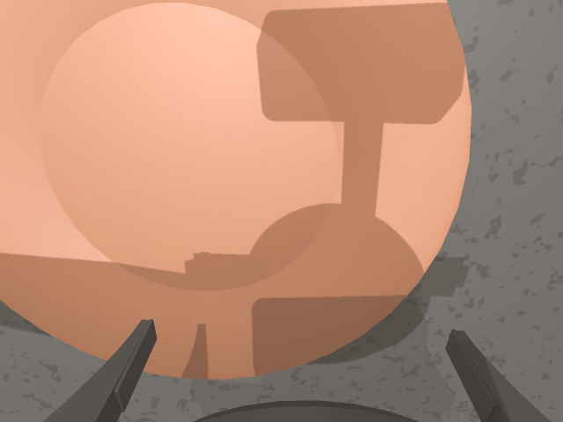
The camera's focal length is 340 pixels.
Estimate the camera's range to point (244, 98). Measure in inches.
5.6 inches
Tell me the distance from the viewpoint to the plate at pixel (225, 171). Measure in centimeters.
15.6 centimeters
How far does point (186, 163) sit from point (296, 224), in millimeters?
59 millimeters
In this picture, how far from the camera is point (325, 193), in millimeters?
160 millimeters
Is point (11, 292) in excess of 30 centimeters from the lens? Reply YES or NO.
NO
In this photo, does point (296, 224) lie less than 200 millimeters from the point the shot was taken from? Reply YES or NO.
YES
